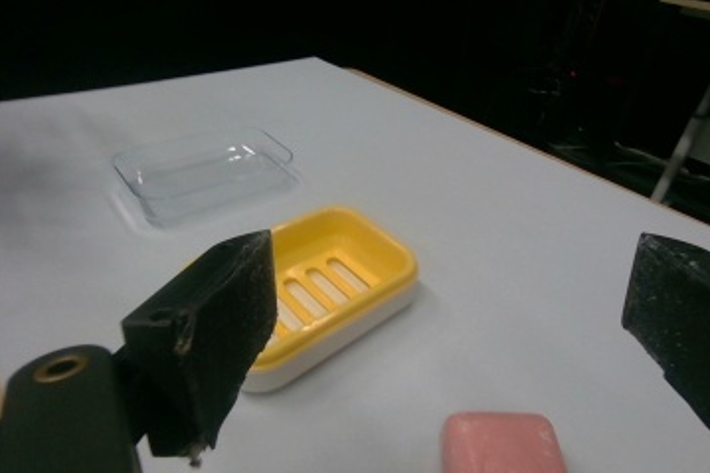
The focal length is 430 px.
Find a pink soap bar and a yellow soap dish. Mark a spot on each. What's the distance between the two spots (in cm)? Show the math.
Pink soap bar: at (495, 442), depth ~ 19.3 cm
Yellow soap dish: at (347, 270), depth ~ 30.5 cm
Offset across the image ~ 10.7 cm
Depth offset = 30.5 - 19.3 = 11.2 cm
Total distance = sqrt(offset across the image**2 + depth offset**2) = sqrt(10.7**2 + 11.2**2) = 15.5 cm
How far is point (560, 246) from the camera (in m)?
0.369
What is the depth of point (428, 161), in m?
0.472
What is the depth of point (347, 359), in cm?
25.5
